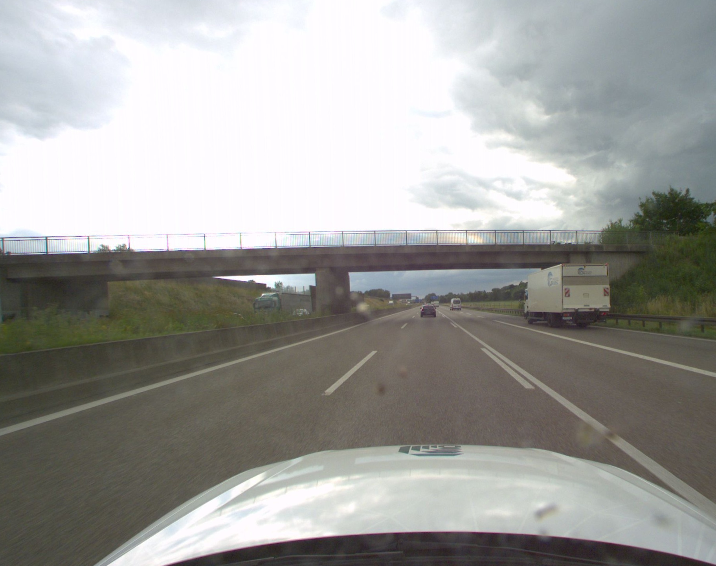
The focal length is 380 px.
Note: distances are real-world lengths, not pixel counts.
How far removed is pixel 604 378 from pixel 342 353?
25.6 feet

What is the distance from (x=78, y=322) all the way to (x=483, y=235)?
114 feet

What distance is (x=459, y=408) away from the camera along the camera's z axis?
5.19m

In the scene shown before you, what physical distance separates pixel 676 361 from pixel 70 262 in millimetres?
35078

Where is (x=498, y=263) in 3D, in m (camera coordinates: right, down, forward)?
(13.09, -1.76, 33.65)

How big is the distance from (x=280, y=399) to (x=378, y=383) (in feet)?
5.96

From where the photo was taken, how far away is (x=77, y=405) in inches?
276

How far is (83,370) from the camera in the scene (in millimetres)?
7649

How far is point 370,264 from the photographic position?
3145 centimetres

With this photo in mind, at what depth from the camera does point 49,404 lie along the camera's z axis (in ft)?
22.7

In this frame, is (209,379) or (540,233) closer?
(209,379)

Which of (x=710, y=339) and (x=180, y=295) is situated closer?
(x=710, y=339)

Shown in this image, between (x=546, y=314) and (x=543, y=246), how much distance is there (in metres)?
9.76

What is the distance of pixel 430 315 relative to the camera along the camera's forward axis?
41.0m

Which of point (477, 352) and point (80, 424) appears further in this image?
point (477, 352)

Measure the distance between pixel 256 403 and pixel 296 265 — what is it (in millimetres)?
25457

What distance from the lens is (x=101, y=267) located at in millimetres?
31497

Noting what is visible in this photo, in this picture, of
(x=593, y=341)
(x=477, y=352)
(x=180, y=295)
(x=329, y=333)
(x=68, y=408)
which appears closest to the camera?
(x=68, y=408)

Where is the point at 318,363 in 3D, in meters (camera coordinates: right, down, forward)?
(-0.95, 2.09, 10.20)

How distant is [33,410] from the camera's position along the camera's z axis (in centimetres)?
665

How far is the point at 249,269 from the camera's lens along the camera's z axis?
103ft

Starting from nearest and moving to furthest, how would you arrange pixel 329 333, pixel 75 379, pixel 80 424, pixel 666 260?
1. pixel 80 424
2. pixel 75 379
3. pixel 329 333
4. pixel 666 260

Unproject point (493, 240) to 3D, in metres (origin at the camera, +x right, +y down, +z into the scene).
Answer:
(11.42, -3.50, 30.42)
